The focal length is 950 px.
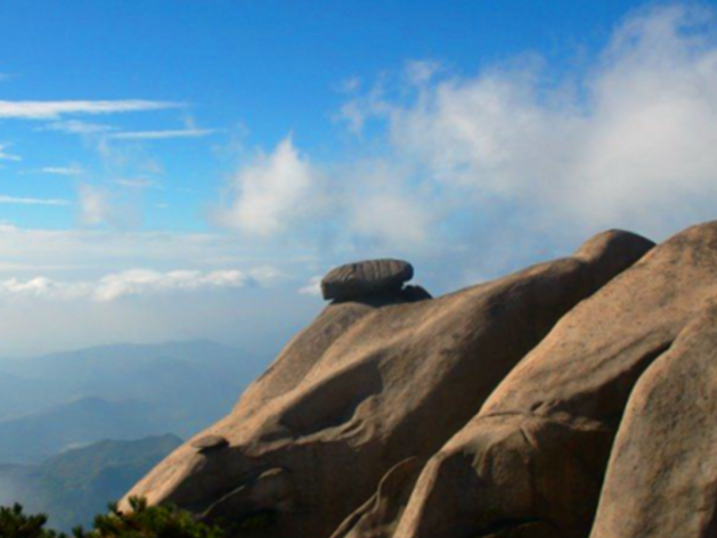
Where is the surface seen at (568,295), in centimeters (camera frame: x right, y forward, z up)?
(626, 2843, -80)

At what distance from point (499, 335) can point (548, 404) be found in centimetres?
599

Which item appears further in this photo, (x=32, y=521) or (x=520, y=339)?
(x=520, y=339)

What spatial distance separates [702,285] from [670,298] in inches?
33.6

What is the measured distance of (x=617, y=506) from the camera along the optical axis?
1833 centimetres

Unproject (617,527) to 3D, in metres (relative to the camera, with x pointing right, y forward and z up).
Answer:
(4.89, 18.03, -4.88)

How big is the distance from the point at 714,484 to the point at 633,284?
7710 millimetres

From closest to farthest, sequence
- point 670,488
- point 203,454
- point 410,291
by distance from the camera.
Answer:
point 670,488 → point 203,454 → point 410,291

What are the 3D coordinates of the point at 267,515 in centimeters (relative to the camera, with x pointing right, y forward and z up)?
(-246, 2572, -667)

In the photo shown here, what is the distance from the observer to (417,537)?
20.5 metres

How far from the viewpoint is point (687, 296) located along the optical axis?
908 inches

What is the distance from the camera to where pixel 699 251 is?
2486cm

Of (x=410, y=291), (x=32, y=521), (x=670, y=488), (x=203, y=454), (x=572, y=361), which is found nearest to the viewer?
(x=32, y=521)

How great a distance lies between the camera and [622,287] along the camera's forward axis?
24.6 meters

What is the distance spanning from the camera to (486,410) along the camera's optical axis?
74.2 ft

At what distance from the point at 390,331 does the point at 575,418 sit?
938cm

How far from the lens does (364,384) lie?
91.5 feet

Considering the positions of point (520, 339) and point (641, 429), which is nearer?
point (641, 429)

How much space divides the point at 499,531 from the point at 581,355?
476cm

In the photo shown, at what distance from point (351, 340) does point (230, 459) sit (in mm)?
5989

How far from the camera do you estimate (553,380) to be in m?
22.4

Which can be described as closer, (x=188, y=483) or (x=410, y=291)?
(x=188, y=483)

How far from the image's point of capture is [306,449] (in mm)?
26487
